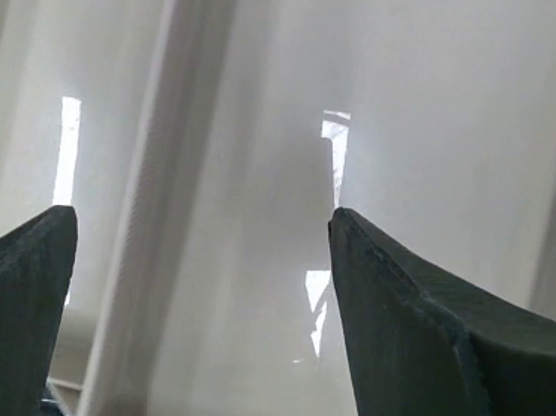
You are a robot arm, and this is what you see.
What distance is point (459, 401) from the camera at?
Along the camera's viewing axis, point (459, 401) is 7 cm out.
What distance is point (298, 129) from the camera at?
Along the camera's viewing axis, point (298, 129) is 23 cm out.
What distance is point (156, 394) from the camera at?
Along the camera's viewing axis, point (156, 394) is 24 cm out.
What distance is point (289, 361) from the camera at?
Along the camera's viewing axis, point (289, 361) is 24 cm out.
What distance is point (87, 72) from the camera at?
Along the camera's viewing axis, point (87, 72) is 29 cm out.
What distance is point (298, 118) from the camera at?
Along the camera's viewing axis, point (298, 118) is 23 cm out.
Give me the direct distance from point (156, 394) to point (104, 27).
As the crow flies, point (156, 394) to point (104, 27) is 18 cm.
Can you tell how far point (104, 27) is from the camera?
The camera's distance to point (104, 27) comes out to 28 cm.
